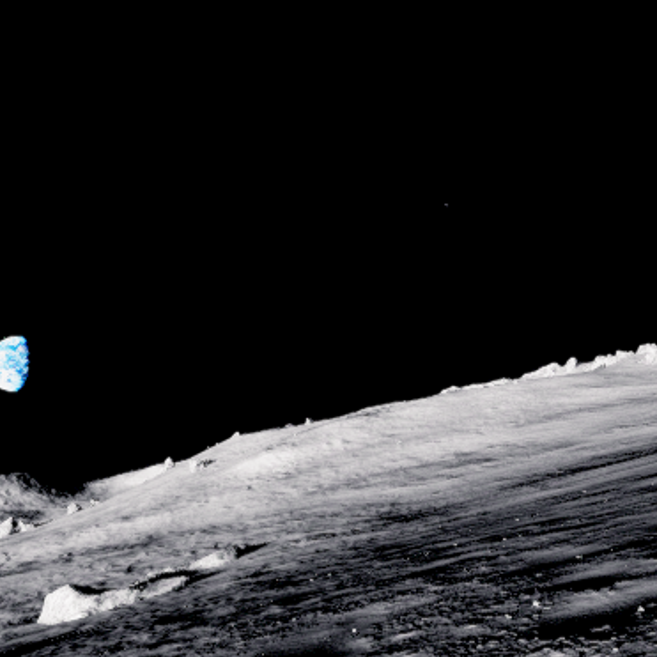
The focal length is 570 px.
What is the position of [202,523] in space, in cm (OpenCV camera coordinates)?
(-1075, 1730, 4885)

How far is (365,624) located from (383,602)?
0.83 m

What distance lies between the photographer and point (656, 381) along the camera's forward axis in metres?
71.6

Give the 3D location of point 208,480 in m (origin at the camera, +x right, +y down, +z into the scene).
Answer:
(-15.95, 21.23, 76.73)

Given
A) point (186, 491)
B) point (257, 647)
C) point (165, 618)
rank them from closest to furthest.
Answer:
point (257, 647), point (165, 618), point (186, 491)

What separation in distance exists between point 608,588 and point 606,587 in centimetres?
6

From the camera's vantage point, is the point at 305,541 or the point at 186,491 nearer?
the point at 305,541

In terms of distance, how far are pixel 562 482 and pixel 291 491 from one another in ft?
126

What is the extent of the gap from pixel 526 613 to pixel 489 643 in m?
0.57

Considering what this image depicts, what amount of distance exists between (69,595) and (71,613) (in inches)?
37.9

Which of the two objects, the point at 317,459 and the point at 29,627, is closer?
the point at 29,627

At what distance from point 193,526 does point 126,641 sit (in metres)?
41.8

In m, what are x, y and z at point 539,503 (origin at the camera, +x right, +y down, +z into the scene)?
(5.07, 4.28, 12.65)

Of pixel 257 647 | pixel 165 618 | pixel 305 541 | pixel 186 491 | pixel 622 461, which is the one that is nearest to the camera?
pixel 257 647

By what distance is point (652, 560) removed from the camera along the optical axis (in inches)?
159

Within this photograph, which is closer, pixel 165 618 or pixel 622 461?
pixel 165 618

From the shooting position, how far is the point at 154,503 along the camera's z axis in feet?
235

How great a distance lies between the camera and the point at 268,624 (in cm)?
631

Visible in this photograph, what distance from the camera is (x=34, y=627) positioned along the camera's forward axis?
19776 mm

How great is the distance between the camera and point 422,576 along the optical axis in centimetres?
660

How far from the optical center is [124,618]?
1362 cm

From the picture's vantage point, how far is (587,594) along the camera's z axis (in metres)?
3.64

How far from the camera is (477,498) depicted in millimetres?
24555
